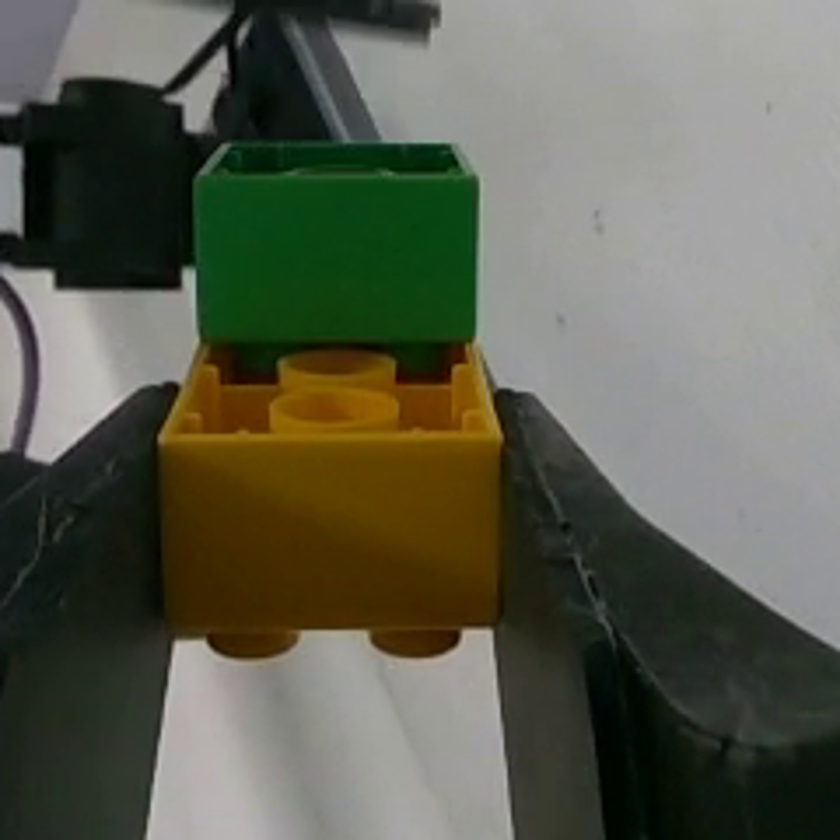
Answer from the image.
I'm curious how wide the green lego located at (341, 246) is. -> Approximately 0.03 m.
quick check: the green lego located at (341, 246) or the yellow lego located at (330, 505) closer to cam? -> the yellow lego
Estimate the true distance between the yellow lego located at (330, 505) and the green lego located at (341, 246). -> Estimated: 0.04 m.
